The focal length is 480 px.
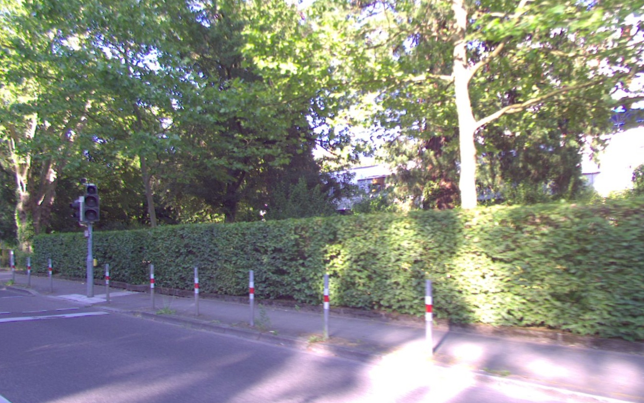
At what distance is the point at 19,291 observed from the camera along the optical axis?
16454mm

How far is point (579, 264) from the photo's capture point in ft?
20.9

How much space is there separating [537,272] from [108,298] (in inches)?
484

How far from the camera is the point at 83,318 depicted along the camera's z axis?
1062 centimetres

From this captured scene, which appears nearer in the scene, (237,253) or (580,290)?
(580,290)

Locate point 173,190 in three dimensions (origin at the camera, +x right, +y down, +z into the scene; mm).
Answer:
(-8150, -575, 27189)

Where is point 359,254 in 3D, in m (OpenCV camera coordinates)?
(0.69, 0.96, 8.89)

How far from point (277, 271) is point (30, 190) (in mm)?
22764

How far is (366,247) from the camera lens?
28.7 ft

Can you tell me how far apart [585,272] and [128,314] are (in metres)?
9.10

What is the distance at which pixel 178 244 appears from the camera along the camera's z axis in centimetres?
1319

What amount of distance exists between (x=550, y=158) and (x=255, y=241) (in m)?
14.6

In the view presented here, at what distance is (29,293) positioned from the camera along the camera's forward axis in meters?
15.9

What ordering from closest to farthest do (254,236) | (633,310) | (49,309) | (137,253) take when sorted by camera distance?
1. (633,310)
2. (254,236)
3. (49,309)
4. (137,253)

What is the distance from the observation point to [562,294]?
695 centimetres

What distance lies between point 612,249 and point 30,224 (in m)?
29.4

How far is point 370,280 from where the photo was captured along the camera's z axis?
8.88m

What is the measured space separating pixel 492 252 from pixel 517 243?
0.38 metres

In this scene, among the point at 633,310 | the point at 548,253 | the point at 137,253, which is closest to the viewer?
the point at 633,310

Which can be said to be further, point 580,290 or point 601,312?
point 580,290

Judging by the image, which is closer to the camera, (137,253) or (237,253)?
(237,253)

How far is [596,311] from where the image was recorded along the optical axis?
6249 millimetres

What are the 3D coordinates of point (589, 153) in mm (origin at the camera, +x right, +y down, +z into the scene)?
(13373, -2326, 23821)
